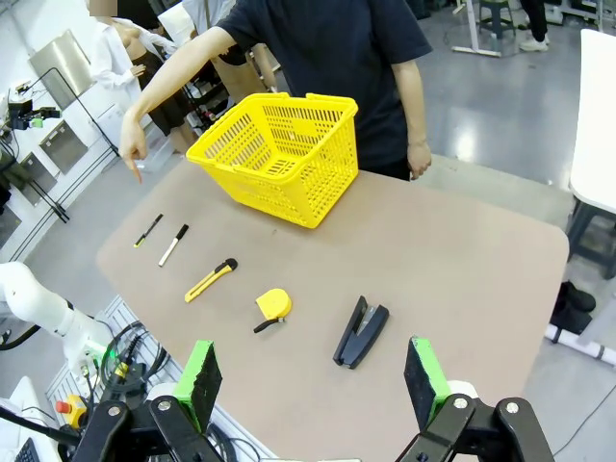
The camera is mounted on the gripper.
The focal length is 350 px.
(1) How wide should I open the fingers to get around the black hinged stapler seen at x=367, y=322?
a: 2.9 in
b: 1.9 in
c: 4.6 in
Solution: b
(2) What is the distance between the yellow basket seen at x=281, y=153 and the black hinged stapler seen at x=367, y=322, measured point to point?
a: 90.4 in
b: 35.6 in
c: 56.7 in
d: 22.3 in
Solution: d
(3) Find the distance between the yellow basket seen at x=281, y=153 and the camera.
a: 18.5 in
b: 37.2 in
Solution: b
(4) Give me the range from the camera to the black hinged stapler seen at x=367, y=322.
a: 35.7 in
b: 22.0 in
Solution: b
